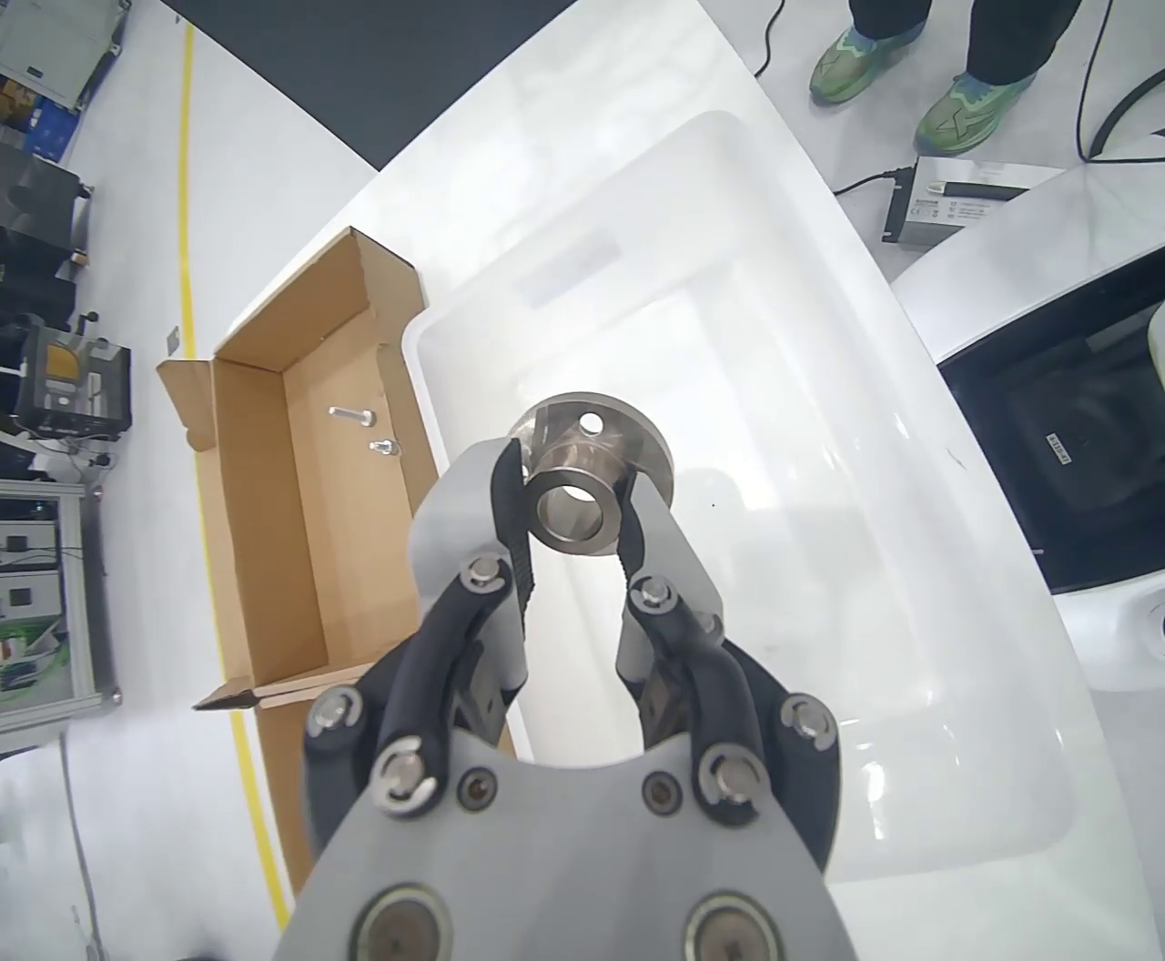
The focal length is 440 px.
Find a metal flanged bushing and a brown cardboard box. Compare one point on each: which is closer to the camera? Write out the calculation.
Metal flanged bushing: at (584, 445), depth ≈ 13.0 cm
Brown cardboard box: at (305, 515), depth ≈ 42.8 cm
Comparison: 13.0 < 42.8
Closer to the camera: metal flanged bushing
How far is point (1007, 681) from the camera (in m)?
0.188
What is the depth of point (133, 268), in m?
2.362
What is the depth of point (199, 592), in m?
1.764
